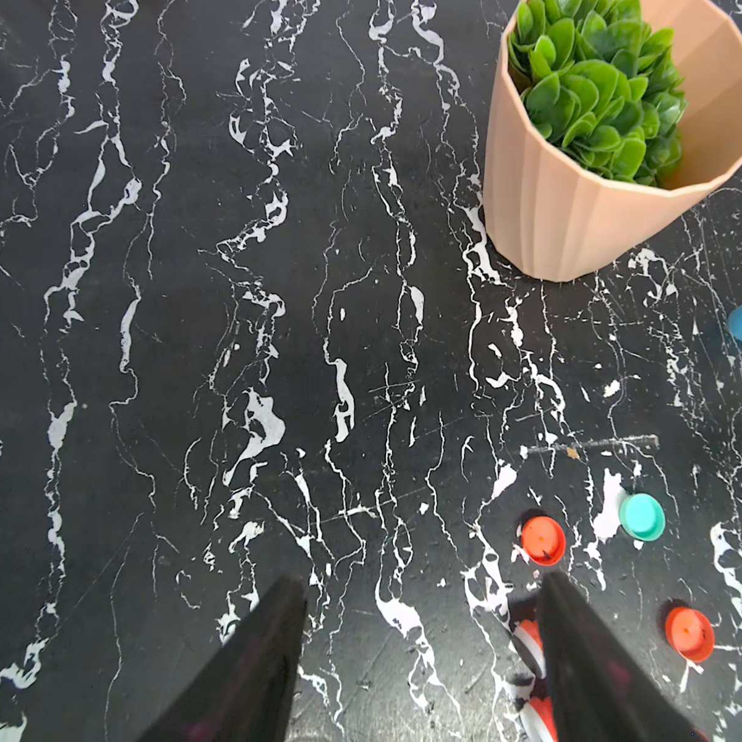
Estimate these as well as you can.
Mirror this picture across its horizontal midline: is the red cap at x=543, y=539 now left or right of centre?
A: right B: left
Answer: A
If a hook dragged the red cap at x=543, y=539 horizontally until it lined up with the picture's centre, would it move left or right?
A: right B: left
Answer: B
Suppose a robot must pull the teal cap at x=642, y=516, not push it, so it lines up with the image centre. Which side of the teal cap at x=642, y=516 should the gripper hold, right or left?
A: left B: right
Answer: A
